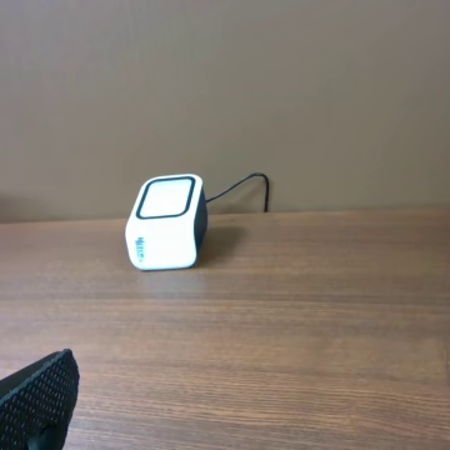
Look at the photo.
Quick sanity check: is the white barcode scanner at (166, 225) closer than 800 mm to the end effector tips?
Yes.
